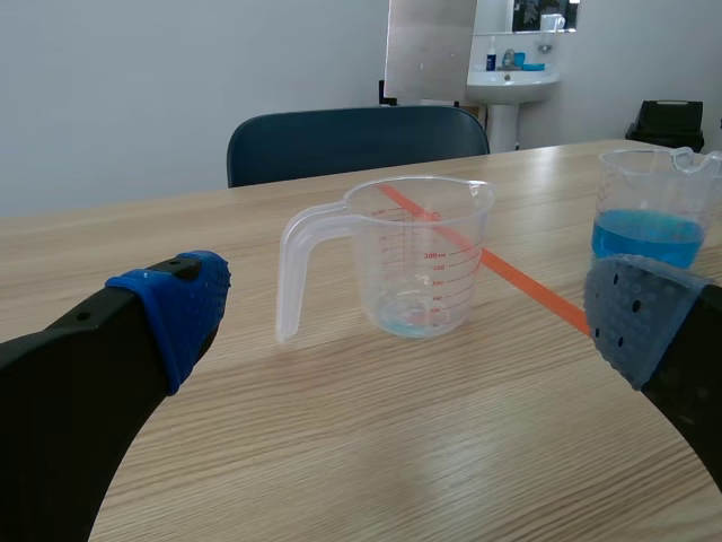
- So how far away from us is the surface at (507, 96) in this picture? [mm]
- 2320 millimetres
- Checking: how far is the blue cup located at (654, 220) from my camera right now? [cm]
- 32.2 centimetres
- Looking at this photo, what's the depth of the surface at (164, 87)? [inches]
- 56.8 inches
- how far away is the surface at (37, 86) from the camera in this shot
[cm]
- 123.7 centimetres
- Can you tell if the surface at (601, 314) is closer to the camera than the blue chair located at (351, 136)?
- yes
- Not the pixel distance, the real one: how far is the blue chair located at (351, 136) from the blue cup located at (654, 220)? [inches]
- 20.4 inches
